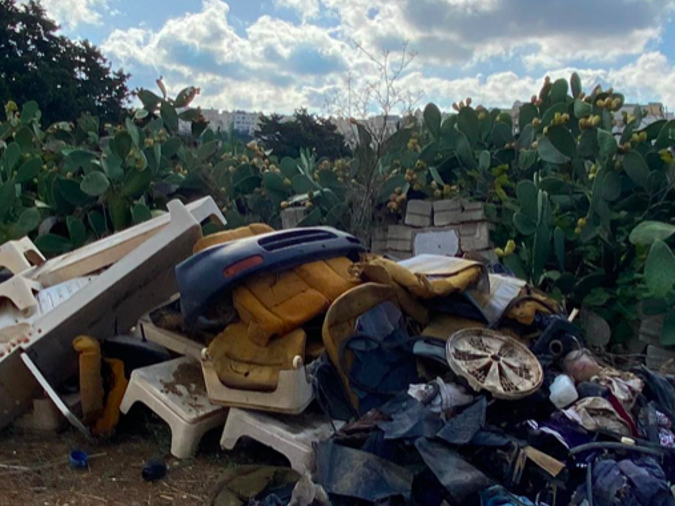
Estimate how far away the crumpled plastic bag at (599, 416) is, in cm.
313.9
